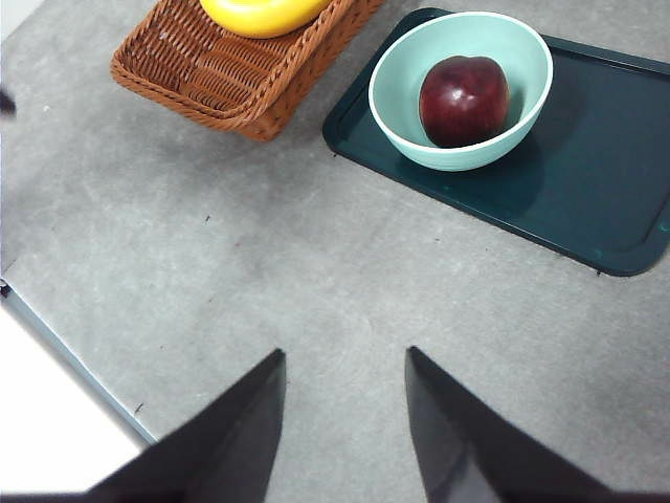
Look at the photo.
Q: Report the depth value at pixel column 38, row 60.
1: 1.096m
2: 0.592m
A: 2
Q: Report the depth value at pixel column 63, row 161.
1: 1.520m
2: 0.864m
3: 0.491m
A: 3
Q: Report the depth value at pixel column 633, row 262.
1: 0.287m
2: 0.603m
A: 1
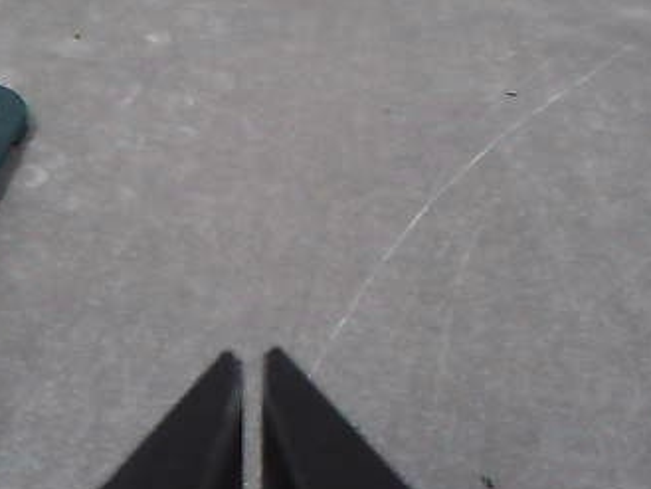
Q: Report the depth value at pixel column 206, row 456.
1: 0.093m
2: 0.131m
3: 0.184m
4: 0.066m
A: 1
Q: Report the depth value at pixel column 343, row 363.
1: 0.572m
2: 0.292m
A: 2
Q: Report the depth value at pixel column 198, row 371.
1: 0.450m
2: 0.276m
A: 2
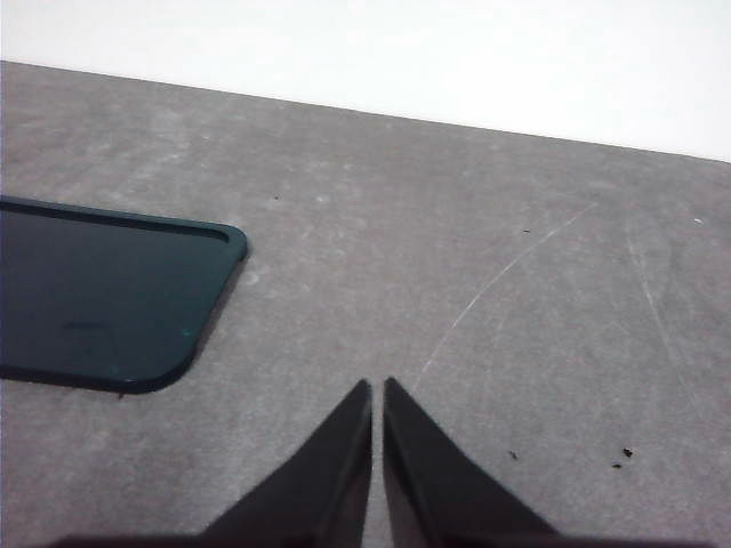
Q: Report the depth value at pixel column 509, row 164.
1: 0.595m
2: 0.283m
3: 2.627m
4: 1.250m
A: 1
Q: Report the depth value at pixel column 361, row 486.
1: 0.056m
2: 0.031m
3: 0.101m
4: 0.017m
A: 3
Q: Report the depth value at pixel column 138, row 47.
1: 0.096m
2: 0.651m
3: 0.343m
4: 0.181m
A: 2
